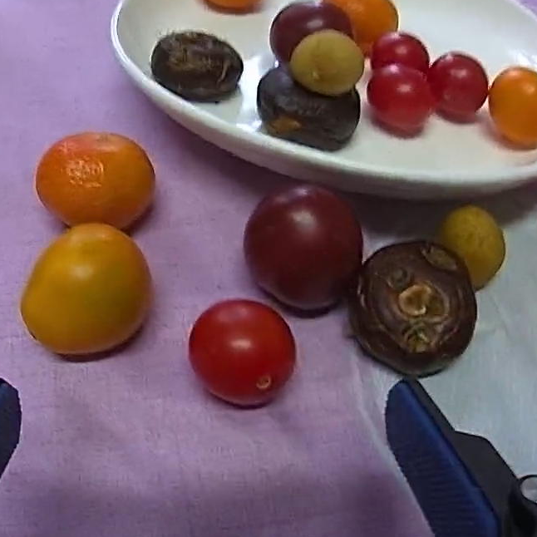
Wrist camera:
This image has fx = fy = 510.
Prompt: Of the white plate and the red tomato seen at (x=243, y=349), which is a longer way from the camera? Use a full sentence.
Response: Of the pair the white plate and the red tomato seen at (x=243, y=349), the one farther out is the white plate.

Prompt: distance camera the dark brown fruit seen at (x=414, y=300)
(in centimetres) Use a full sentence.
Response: The camera sees the dark brown fruit seen at (x=414, y=300) at a depth of 14.3 cm.

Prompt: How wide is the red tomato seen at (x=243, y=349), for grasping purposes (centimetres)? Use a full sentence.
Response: To fit around the red tomato seen at (x=243, y=349), the fingers should spread 3.0 cm.

